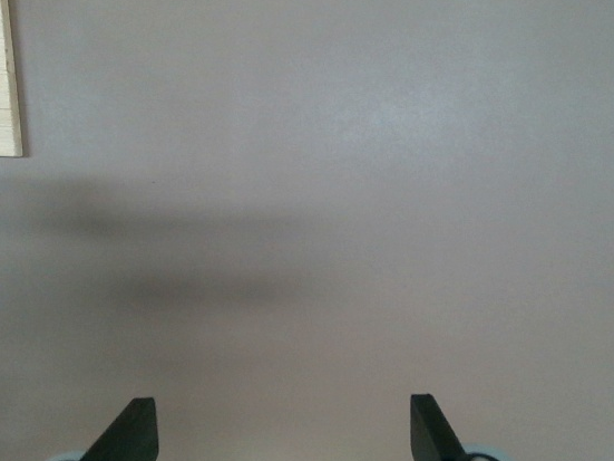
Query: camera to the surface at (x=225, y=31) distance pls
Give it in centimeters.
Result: 58.0 centimeters
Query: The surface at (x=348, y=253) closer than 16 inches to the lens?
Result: no
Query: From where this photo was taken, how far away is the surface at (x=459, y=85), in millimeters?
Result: 579 millimeters
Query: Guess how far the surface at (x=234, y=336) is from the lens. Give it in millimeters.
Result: 646 millimeters
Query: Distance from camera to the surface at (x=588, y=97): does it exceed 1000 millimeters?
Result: no
